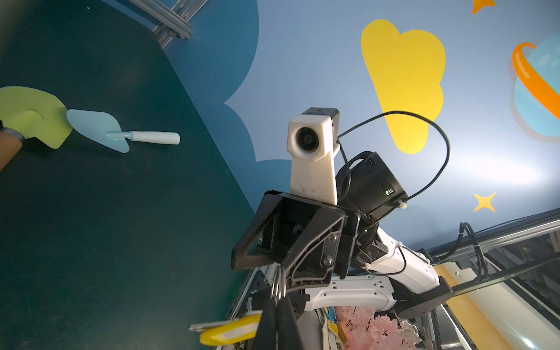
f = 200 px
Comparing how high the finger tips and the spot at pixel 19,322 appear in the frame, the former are higher.
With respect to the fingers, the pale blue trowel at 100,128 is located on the left.
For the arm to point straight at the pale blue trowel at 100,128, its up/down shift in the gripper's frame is 3.4 cm up.
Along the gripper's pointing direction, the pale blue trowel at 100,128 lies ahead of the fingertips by 27.5 cm.
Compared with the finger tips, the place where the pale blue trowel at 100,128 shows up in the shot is higher.
